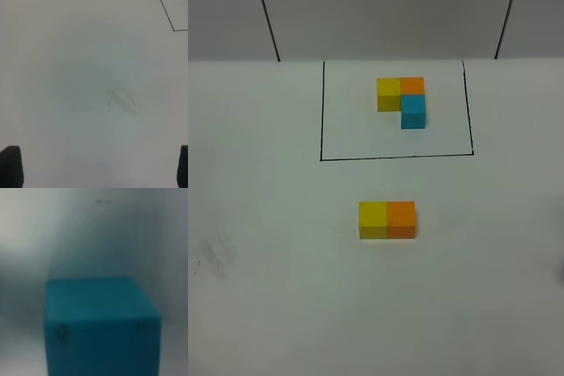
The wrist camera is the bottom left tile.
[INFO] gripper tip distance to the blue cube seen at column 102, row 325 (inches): 1.0
